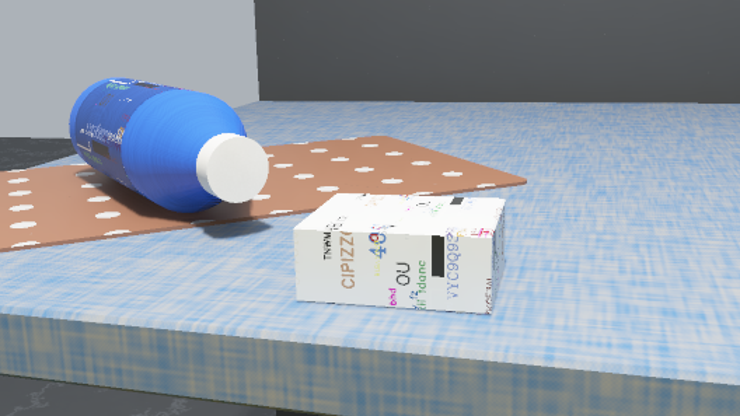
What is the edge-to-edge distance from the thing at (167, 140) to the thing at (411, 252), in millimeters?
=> 49 millimeters
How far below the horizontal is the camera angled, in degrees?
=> 14 degrees
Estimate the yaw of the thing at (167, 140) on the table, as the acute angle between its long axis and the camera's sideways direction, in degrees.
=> 57 degrees
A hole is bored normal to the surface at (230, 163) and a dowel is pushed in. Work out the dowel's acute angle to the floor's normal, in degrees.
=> 90 degrees
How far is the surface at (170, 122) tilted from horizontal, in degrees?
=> 46 degrees
